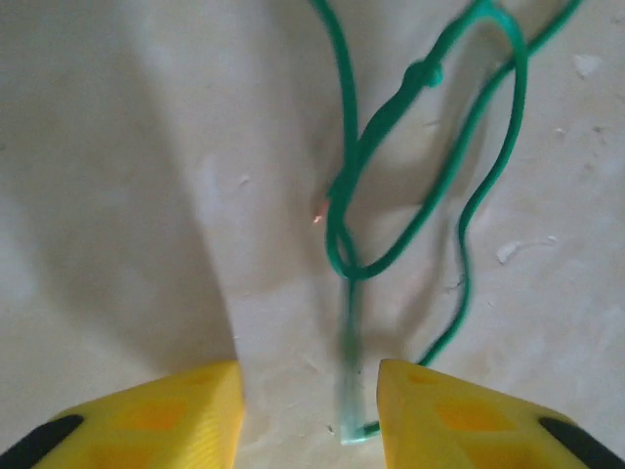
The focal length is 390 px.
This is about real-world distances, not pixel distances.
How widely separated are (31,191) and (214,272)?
0.04 meters

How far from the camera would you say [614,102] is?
106 mm

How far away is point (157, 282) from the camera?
0.292ft

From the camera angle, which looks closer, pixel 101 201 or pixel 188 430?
pixel 188 430

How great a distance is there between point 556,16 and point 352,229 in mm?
79

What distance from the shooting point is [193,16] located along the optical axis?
0.282 ft

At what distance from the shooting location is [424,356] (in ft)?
0.33

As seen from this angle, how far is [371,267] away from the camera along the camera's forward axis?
97 millimetres

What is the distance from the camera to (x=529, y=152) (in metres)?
0.10

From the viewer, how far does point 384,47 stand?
3.70 inches

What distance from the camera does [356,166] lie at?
9.5 cm

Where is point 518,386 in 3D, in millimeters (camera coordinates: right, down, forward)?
(60, 42, 107)

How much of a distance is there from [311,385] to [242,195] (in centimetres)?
5.0

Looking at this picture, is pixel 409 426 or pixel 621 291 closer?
pixel 409 426

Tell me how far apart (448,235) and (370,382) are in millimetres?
43

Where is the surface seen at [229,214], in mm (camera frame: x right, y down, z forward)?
(-18, -5, 91)

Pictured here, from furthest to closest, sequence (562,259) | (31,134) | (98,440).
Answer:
(562,259)
(31,134)
(98,440)
